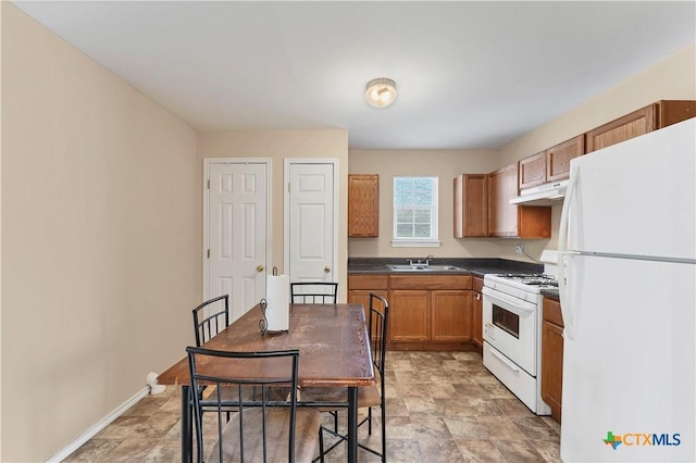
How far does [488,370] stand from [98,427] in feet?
10.4

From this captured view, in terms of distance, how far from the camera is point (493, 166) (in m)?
4.60

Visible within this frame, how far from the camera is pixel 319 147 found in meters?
3.77

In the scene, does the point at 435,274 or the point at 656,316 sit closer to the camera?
the point at 656,316

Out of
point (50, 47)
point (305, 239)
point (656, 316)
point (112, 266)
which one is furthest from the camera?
point (305, 239)

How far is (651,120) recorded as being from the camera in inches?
76.7

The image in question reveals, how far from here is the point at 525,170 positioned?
334 cm

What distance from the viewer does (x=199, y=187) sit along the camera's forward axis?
380 cm

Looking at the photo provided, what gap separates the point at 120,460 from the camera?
200 cm

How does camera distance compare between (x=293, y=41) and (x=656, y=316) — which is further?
(x=293, y=41)

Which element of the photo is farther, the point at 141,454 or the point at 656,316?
the point at 141,454

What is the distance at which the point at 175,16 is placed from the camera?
1.82 metres

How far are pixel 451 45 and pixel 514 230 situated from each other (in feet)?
7.00

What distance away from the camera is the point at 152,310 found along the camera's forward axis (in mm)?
2947

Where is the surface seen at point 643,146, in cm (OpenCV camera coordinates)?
(118, -34, 139)

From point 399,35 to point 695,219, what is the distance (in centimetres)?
159

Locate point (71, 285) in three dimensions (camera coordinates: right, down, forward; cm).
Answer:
(-166, 32, 208)

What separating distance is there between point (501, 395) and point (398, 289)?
1.41 meters

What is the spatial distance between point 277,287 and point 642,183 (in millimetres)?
1631

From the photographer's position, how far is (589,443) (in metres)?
1.67

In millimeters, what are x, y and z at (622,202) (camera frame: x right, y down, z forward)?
(1168, -123, 1479)

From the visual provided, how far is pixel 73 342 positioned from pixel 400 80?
8.94 feet

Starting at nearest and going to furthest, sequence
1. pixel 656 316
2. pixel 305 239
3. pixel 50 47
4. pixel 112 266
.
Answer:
pixel 656 316
pixel 50 47
pixel 112 266
pixel 305 239
